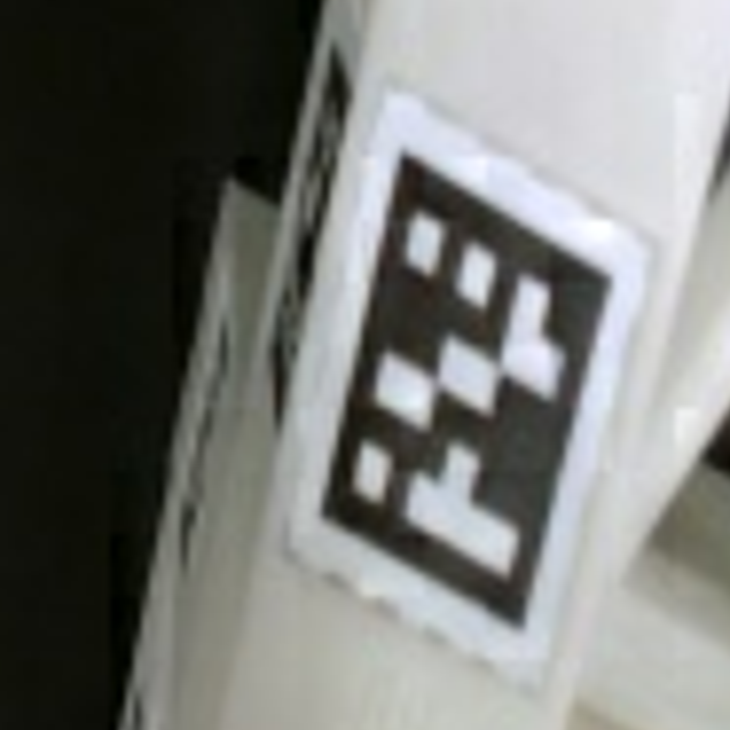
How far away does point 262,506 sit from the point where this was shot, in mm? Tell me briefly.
The camera is separated from point 262,506 by 109 mm.
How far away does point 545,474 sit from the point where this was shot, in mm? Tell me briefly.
The camera is separated from point 545,474 by 110 mm.
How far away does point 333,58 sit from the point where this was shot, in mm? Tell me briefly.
The camera is separated from point 333,58 by 115 mm.
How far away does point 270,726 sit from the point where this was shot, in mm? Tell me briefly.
The camera is separated from point 270,726 by 111 mm.
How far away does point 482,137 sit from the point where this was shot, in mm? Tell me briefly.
The camera is separated from point 482,137 by 105 mm.
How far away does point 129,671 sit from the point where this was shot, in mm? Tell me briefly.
The camera is separated from point 129,671 by 215 mm.
